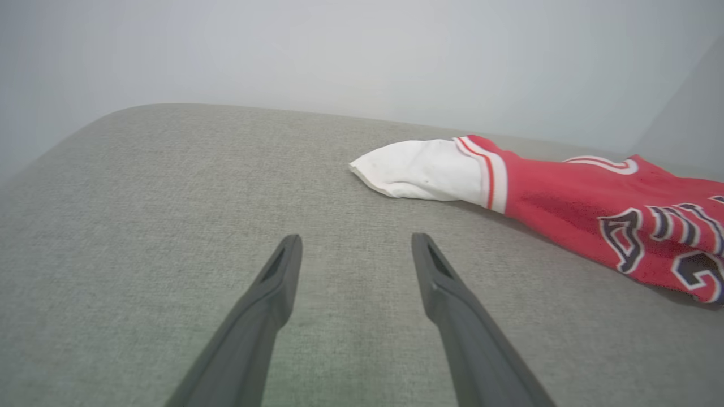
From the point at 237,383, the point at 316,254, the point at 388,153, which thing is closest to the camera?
the point at 237,383

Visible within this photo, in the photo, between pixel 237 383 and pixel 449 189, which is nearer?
pixel 237 383

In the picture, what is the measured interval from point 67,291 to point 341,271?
0.160 m

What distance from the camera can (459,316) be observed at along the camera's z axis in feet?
0.227

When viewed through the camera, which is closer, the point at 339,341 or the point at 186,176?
the point at 339,341

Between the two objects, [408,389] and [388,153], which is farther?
[388,153]

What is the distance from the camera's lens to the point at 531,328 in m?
0.156

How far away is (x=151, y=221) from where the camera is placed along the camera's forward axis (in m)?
0.195

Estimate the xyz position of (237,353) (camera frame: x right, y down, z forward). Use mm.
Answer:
(-27, 34, 60)

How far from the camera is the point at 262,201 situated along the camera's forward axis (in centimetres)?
21.6

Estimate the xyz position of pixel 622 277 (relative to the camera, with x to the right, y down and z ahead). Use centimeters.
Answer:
(18.2, 5.7, 18.5)

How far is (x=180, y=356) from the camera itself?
134mm

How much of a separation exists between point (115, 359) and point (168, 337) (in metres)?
0.025

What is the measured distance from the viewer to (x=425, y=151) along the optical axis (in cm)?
24.3

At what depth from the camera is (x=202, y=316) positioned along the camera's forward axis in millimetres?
149

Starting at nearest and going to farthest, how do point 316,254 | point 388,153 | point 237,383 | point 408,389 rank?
point 237,383
point 408,389
point 316,254
point 388,153

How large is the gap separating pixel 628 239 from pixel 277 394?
0.856ft

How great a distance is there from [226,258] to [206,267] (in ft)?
0.040

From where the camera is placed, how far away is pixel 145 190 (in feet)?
0.724

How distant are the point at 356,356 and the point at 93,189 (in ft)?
0.809

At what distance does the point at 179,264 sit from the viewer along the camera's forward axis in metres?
0.170

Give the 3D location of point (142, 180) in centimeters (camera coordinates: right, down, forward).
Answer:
(-18.2, -1.3, 23.0)

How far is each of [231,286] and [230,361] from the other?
4.58 inches
